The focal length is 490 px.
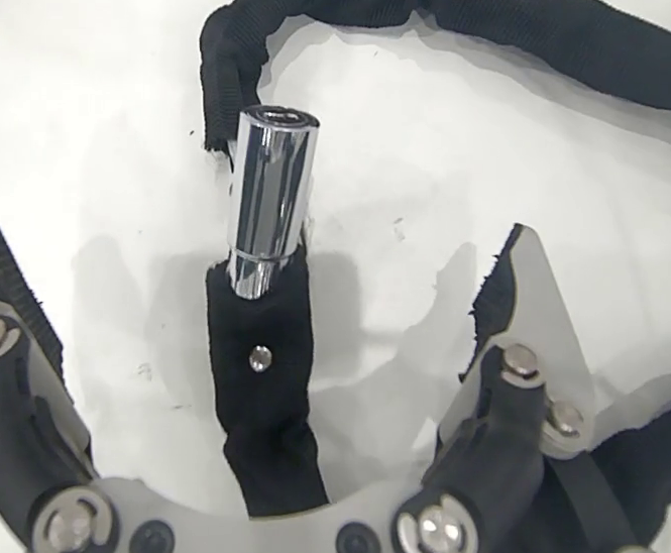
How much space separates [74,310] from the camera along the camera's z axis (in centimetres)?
15.1

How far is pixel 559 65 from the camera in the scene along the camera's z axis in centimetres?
14.6

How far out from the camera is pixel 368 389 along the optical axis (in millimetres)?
150

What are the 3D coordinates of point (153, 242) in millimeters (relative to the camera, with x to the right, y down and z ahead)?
(-59, -11, 153)

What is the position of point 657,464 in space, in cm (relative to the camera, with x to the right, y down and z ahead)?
(7.8, 4.5, 13.3)

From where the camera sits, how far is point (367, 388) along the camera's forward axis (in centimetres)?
15.0

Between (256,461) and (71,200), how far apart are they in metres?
0.10

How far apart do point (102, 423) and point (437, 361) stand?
0.10 metres

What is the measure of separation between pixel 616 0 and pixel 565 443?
0.15 metres

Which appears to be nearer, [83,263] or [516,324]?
[516,324]

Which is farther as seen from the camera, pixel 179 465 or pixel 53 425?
pixel 179 465

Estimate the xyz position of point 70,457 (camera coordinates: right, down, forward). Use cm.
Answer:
(-3.9, 2.7, 6.9)

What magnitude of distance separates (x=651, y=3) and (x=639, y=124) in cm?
4.4

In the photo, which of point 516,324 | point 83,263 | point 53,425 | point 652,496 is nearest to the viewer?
point 53,425

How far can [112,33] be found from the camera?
0.520 feet

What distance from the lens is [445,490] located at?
7.1 cm

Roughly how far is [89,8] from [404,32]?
4.64 inches

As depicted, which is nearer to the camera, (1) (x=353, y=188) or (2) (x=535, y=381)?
(2) (x=535, y=381)

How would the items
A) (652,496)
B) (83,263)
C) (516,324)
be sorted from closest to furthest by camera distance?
(516,324) < (652,496) < (83,263)

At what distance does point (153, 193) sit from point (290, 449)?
3.55 inches

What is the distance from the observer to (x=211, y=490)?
0.485 ft

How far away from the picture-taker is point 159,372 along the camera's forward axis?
0.15m

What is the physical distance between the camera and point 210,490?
14.8 cm
